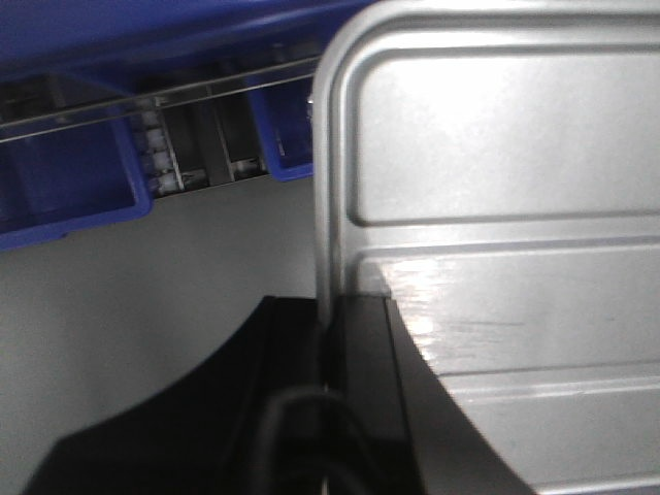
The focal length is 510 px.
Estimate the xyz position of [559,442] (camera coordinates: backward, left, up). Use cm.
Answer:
(-15.5, -7.3, -6.6)

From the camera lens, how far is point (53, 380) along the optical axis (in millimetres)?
1002

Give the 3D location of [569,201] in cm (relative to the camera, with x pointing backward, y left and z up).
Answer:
(-12.6, -6.2, 0.6)

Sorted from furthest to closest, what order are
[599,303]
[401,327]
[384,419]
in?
1. [599,303]
2. [401,327]
3. [384,419]

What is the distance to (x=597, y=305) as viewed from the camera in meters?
0.137

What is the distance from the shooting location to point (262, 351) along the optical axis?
8.9 centimetres

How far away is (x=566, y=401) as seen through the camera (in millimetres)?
149

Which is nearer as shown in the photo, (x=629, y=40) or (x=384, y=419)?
(x=384, y=419)

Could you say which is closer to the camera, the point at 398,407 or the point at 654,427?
the point at 398,407

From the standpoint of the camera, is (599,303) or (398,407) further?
(599,303)

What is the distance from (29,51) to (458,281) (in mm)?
130

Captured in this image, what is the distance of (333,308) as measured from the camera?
0.112 metres

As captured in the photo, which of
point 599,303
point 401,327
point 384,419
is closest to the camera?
point 384,419

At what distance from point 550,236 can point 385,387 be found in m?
0.073

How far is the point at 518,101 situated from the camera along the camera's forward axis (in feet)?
0.388

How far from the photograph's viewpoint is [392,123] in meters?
0.116

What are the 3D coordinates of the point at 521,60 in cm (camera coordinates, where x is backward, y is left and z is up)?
(-11.5, -4.6, 3.7)

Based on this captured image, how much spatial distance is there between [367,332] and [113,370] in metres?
1.039

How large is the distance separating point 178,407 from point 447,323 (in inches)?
3.30

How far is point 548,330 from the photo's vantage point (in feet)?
0.455

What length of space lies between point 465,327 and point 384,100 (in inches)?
2.52

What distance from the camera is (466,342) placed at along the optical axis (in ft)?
0.451
